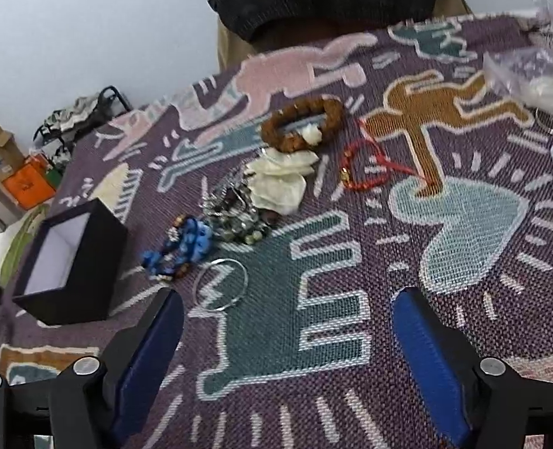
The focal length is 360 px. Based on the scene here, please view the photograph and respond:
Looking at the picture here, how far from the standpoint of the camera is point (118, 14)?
1.489m

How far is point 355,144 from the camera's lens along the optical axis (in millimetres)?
336

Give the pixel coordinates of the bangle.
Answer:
(221, 285)

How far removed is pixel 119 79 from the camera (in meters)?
1.782

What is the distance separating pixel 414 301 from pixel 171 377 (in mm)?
219

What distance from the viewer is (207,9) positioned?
4.947 feet

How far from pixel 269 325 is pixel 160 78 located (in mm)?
1879

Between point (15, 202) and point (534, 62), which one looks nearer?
point (534, 62)

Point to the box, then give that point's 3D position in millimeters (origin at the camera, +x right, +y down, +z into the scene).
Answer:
(71,266), at (-189, 41, 293)

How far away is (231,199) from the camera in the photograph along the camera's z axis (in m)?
0.353

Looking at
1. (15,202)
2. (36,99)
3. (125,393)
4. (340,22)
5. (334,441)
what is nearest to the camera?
(125,393)

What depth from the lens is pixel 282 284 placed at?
275mm

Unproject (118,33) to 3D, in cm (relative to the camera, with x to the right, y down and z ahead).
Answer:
(-84.2, -98.3, 156.7)

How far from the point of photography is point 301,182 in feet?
1.062

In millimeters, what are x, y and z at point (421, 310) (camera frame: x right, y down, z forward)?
(42, 26, 99)

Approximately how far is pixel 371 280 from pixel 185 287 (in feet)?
0.522

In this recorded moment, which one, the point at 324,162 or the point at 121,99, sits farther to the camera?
the point at 121,99

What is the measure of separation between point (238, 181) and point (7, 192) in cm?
279.9

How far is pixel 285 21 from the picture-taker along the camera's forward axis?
2.031ft
